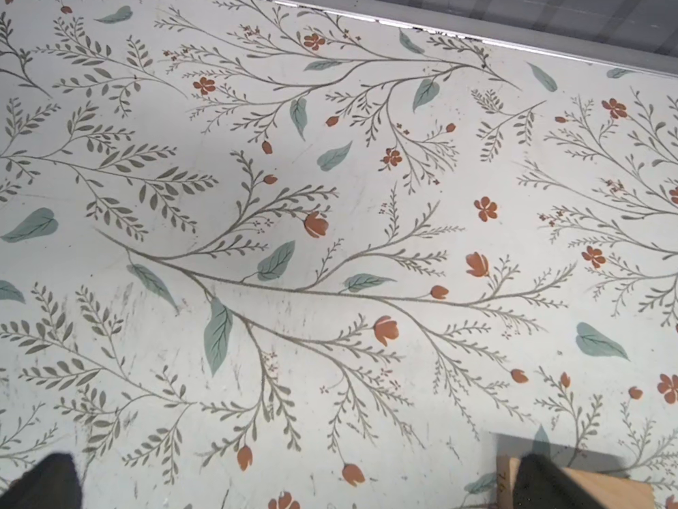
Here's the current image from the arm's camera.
The tan block lies at roughly 23.2 cm from the camera.
The left-right offset of the tan block with respect to the end effector is 16.8 cm right.
In the tool frame, the up-or-down offset from the tool line to the tan block is 13.6 cm down.
